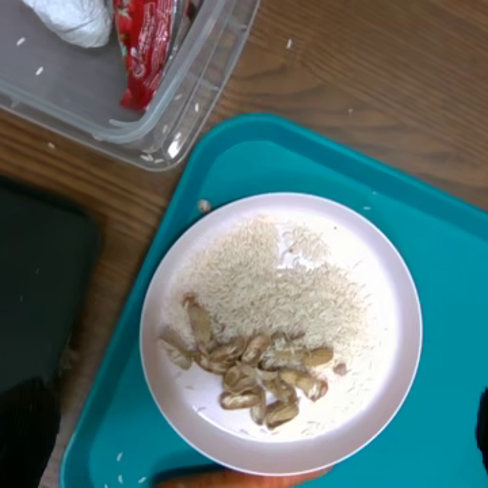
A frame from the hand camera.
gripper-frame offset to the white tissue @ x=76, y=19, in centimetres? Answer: The TCP reaches the white tissue @ x=76, y=19 after a tool-frame translation of 11.1 centimetres to the left, 7.8 centimetres up and 21.2 centimetres forward.
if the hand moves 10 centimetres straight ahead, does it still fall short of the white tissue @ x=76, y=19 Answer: yes
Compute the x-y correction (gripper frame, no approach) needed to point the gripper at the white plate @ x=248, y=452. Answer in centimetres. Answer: In gripper coordinates, pointing the fingers straight at the white plate @ x=248, y=452 calls for a shift of 1.4 centimetres to the left and 18.2 centimetres down.
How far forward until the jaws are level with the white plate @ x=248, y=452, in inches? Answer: Roughly 5.2 inches ahead of the tips.
